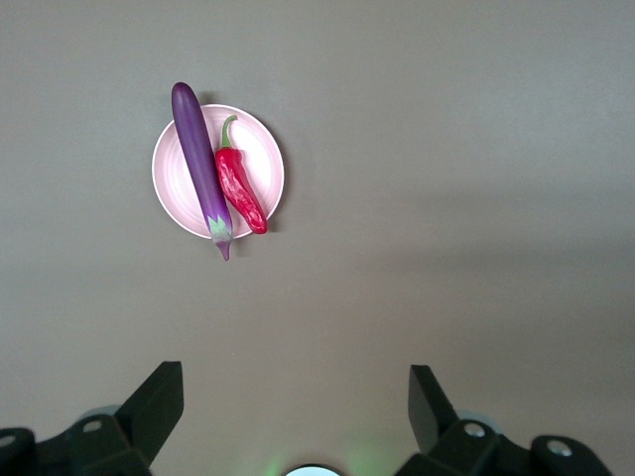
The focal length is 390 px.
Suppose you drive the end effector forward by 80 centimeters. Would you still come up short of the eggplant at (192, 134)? No
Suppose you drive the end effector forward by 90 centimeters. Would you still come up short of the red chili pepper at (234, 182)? No
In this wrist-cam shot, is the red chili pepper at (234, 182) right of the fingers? No
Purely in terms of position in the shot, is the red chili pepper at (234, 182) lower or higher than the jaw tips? Higher
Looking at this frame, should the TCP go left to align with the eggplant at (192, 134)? Yes
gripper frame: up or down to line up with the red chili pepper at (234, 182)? Up
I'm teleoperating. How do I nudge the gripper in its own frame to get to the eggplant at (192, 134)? Left 16.3 centimeters, up 17.7 centimeters and forward 37.1 centimeters
